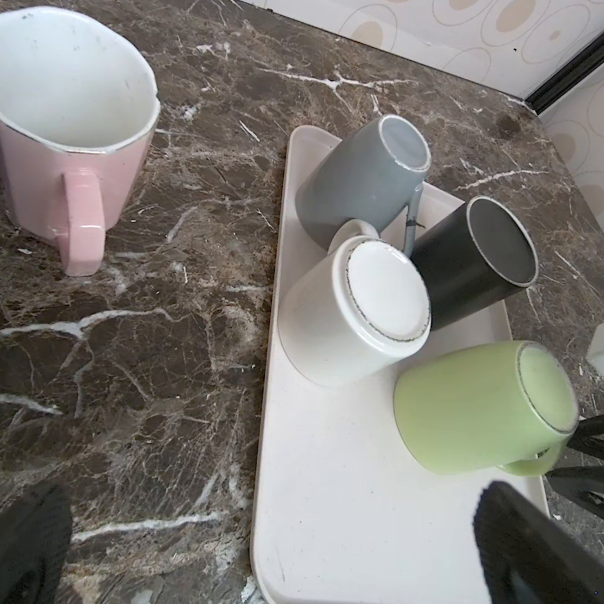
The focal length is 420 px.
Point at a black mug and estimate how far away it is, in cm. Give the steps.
Pixel: (474, 258)
Endpoints: (447, 216), (491, 304)
Size in the image = √((491 − 447)² + (304 − 216)²) = 98 px
Real size ≈ 7.6 cm
Distance from the camera = focal length × real size ÷ size in the image = 420 × 7.6 ÷ 98 = 32.6 cm
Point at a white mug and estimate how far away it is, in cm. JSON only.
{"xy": [354, 312], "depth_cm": 25.6}
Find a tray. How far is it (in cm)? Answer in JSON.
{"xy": [366, 555], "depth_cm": 28.0}
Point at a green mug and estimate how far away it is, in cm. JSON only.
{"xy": [486, 402], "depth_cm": 28.0}
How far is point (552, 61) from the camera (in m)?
0.76
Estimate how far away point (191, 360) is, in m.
0.28
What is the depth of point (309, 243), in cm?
37.5
